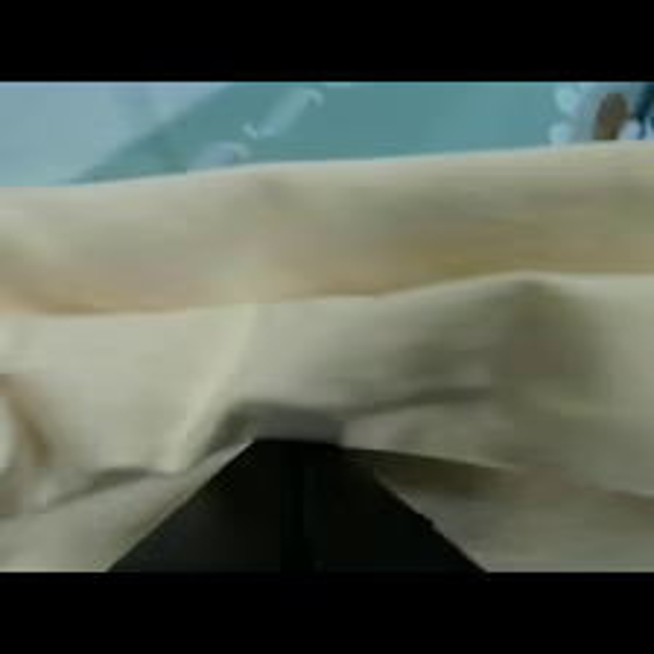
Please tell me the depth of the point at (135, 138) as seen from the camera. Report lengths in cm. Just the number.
18.8
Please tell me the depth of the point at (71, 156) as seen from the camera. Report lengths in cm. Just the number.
17.8
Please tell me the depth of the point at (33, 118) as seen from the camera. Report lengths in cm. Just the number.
17.0
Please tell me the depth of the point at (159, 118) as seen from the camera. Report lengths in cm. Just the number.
19.1
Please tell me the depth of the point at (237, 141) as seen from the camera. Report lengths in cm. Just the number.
20.9
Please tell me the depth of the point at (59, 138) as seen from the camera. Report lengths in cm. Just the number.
17.5
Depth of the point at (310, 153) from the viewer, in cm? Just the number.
22.5
